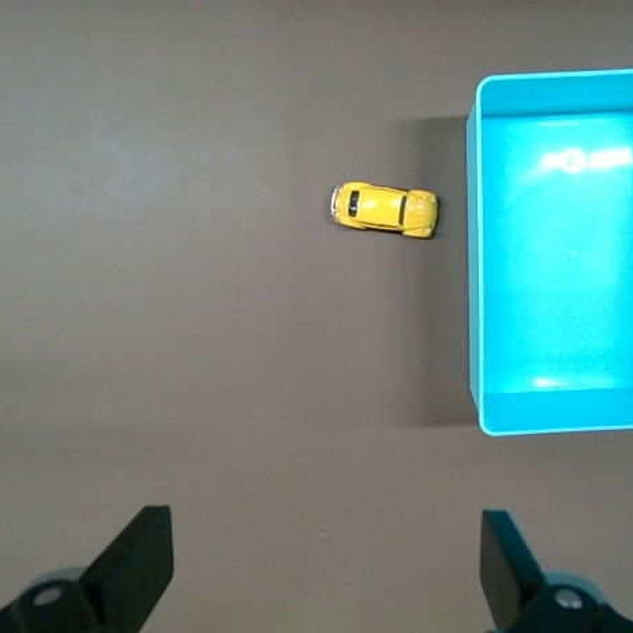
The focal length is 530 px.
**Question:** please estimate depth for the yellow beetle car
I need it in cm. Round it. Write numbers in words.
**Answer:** fifty-three centimetres

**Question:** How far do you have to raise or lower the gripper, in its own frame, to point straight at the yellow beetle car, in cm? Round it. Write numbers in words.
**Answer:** up fourteen centimetres

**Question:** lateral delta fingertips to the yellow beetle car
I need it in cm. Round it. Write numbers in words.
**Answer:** right one centimetre

